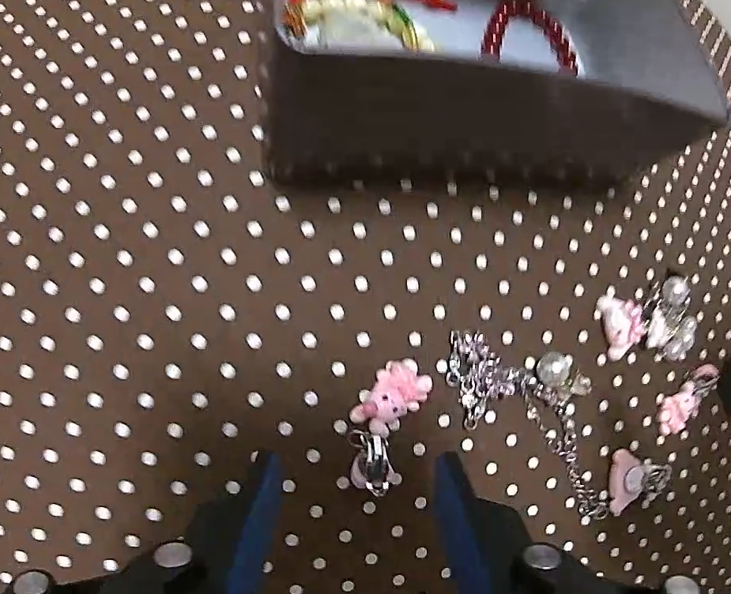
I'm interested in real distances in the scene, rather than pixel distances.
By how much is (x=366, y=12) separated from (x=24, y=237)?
0.492ft

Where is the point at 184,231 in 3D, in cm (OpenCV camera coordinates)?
(-5.6, -2.1, 14.4)

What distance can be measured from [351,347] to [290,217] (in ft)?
0.148

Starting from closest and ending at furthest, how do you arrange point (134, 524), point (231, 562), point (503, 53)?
point (231, 562)
point (134, 524)
point (503, 53)

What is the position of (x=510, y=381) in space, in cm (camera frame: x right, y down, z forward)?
(4.9, 2.8, 15.8)

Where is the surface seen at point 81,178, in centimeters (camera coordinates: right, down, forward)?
(-9.3, -4.1, 13.9)

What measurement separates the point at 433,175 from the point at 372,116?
0.051 metres

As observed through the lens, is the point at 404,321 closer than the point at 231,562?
No

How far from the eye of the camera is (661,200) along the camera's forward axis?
19.6 centimetres

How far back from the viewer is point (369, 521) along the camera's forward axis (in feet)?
0.459

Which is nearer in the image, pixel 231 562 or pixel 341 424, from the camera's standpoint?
pixel 231 562

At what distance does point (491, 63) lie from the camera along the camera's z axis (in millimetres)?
97

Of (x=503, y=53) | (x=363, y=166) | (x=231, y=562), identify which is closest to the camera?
(x=231, y=562)

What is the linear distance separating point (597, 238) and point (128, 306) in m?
0.172

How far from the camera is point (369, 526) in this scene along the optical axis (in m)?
0.139

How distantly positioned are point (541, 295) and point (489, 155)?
0.054 metres

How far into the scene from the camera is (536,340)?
0.539 ft

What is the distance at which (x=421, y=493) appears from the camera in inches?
5.71

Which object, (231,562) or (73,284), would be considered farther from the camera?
(73,284)

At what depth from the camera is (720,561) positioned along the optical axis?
0.172m

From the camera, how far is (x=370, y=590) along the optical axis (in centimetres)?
13.5

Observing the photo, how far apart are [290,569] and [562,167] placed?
0.539 feet

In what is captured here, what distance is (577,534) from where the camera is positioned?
0.509 feet
